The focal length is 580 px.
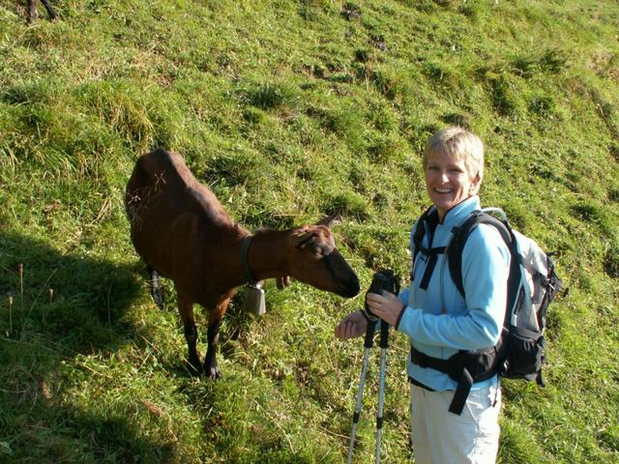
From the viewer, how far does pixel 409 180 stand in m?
8.30

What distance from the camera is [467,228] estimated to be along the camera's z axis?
2.62 metres

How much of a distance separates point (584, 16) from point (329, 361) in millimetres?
16057

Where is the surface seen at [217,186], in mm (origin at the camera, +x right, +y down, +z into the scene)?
(-1028, -511, 6469)

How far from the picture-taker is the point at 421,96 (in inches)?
399

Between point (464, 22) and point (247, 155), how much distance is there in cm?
884

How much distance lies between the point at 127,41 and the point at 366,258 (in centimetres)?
455

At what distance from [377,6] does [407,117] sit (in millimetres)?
4298

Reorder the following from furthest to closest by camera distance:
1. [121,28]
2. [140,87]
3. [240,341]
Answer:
[121,28] > [140,87] > [240,341]

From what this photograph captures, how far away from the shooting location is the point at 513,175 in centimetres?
959

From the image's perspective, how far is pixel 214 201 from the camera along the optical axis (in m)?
4.97

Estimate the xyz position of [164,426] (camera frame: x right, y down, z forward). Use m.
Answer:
(-0.99, 1.33, 3.96)

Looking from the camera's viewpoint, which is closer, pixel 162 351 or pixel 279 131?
pixel 162 351

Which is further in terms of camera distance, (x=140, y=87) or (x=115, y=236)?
(x=140, y=87)

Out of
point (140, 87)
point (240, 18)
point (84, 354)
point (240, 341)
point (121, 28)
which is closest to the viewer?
point (84, 354)

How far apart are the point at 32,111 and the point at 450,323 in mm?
4833

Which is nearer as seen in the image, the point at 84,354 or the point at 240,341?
the point at 84,354

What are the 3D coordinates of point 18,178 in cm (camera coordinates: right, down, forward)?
(-271, -50, 541)

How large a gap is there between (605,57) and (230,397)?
48.0ft

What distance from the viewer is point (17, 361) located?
3.88 metres

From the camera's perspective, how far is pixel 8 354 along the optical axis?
3.88 metres

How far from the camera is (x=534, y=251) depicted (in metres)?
2.74

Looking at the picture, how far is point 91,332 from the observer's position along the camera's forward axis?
4395 mm
